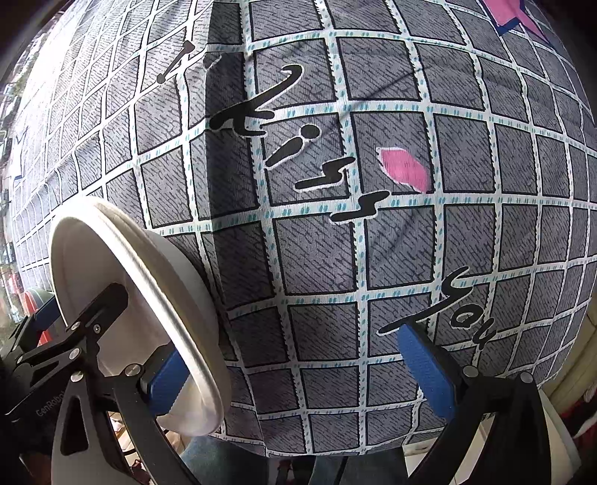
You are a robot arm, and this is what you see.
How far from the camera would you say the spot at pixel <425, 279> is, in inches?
4.3 inches
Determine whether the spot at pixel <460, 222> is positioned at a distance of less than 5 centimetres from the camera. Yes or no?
no
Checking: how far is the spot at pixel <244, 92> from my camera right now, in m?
0.087 metres
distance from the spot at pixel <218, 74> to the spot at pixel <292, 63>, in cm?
3.7 centimetres
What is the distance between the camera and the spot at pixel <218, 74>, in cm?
8.3 centimetres
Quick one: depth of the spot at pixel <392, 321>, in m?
0.118 metres
